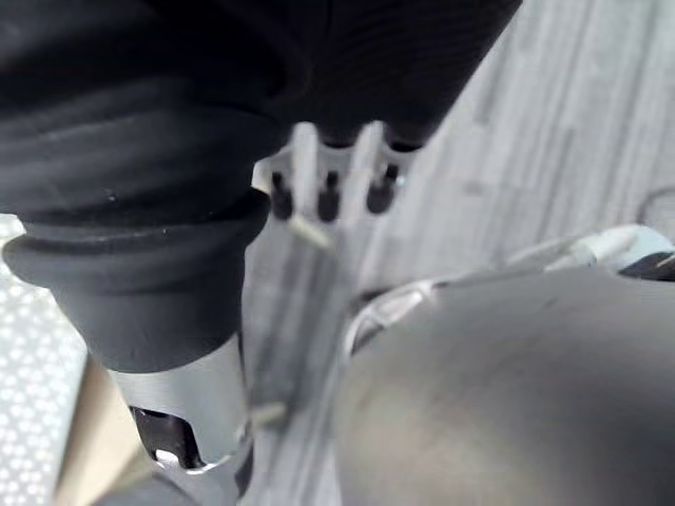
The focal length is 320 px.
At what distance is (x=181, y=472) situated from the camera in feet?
0.352

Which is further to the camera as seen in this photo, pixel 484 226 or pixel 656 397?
pixel 484 226

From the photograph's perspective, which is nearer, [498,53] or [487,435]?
[487,435]

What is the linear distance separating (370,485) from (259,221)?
0.106 meters

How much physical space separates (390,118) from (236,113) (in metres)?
0.043

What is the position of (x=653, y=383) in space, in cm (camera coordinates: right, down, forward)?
(8.2, 3.0, 7.8)

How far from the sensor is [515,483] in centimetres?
10.5

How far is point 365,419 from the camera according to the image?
0.449 ft

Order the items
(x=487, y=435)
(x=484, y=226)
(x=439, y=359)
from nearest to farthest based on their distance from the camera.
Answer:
(x=487, y=435) < (x=439, y=359) < (x=484, y=226)

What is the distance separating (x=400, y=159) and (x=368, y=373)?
0.106m

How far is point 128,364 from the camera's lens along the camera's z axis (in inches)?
2.85

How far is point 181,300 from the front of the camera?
66 mm

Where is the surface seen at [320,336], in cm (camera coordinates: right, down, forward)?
(-1.7, 15.4, 68.8)

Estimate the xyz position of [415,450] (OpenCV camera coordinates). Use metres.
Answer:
(0.030, 0.064, 0.110)

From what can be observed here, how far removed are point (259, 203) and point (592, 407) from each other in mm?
99

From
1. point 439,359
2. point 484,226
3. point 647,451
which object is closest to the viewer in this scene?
point 647,451

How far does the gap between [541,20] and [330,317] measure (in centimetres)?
74.2

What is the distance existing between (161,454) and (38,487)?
0.213 meters

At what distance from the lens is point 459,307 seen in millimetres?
184

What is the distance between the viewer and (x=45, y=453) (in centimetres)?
22.1

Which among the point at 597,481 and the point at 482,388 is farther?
the point at 482,388

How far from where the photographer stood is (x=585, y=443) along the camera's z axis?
0.266 ft

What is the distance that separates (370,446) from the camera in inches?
4.92
